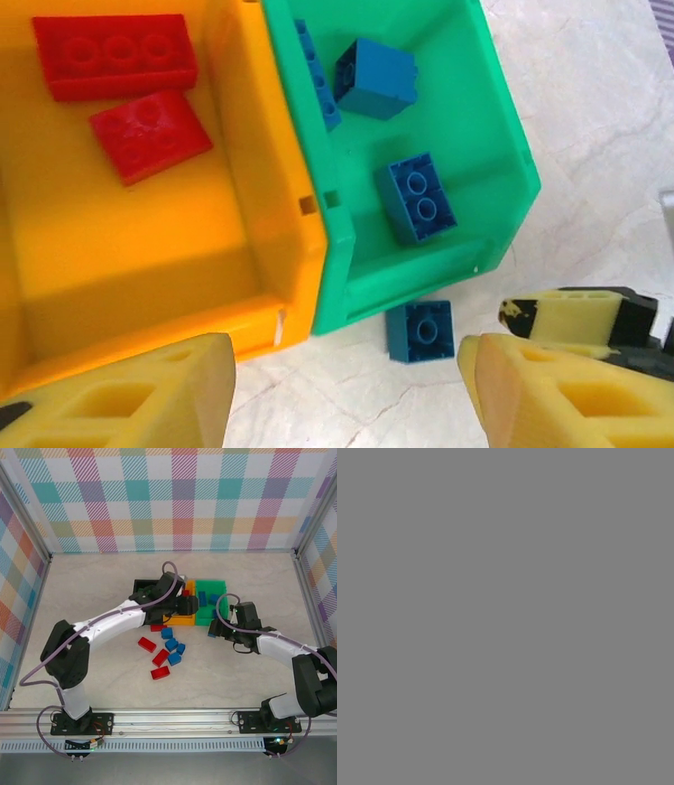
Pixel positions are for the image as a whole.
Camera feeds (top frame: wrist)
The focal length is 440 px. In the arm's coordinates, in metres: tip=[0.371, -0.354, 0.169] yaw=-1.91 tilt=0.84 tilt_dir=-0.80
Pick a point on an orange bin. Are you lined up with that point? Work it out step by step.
Orange bin: pixel (264, 258)
Spot straight below the gripper: (243, 339)
Gap right in the image ≈ 0.011 m
Gap up in the image ≈ 0.037 m
Image right, in the arm's axes = (cos(yaw), sin(yaw)) = (cos(-1.91), sin(-1.91)) = (-0.333, -0.943)
Image up, in the arm's axes = (-sin(yaw), cos(yaw)) = (0.943, -0.333)
Move = gap right · image right + gap up · image up = 0.011 · (-0.333, -0.943) + 0.037 · (0.943, -0.333) = (0.031, -0.023) m
Goal = tip + move = (0.371, -0.354) + (0.031, -0.023) = (0.402, -0.377) m
Distance to move = √(0.031² + (-0.023)²) = 0.039 m
Lined up (within 0.02 m)? 0.039 ≥ 0.02, so no
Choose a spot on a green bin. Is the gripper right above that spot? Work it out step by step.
Green bin: pixel (499, 146)
Spot straight below the gripper: (243, 339)
Gap right in the image ≈ 0.120 m
Gap up in the image ≈ 0.094 m
Image right, in the arm's axes = (cos(yaw), sin(yaw)) = (cos(-1.91), sin(-1.91)) = (-0.333, -0.943)
Image up, in the arm's axes = (-sin(yaw), cos(yaw)) = (0.943, -0.333)
Move = gap right · image right + gap up · image up = 0.120 · (-0.333, -0.943) + 0.094 · (0.943, -0.333) = (0.049, -0.144) m
Goal = tip + move = (0.371, -0.354) + (0.049, -0.144) = (0.420, -0.498) m
Distance to move = √(0.049² + (-0.144)²) = 0.152 m
Lined up (within 0.02 m)? 0.152 ≥ 0.02, so no
